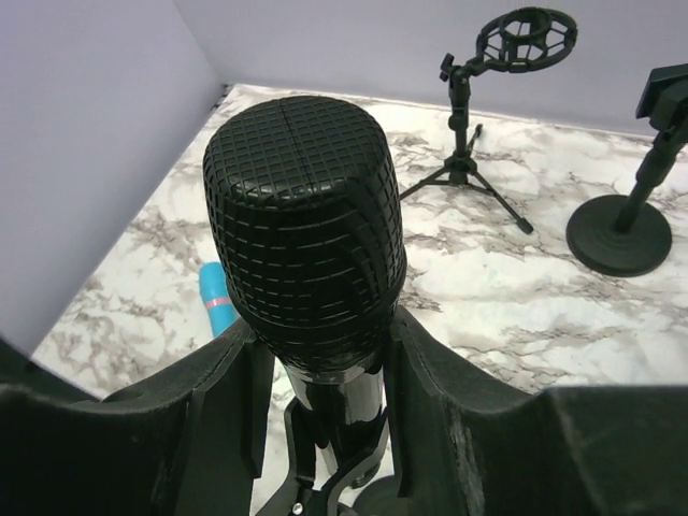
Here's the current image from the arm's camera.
Along the camera's viewing axis, the blue marker at (x=218, y=296) is 561 mm out.
The distance from the camera to pixel (x=386, y=497) comes out to 419 mm.
Taking depth into account, the blue marker at (x=218, y=296) and pixel (x=355, y=215) are 511 mm apart.
The z-distance from the camera to pixel (x=304, y=430) is 167 mm.
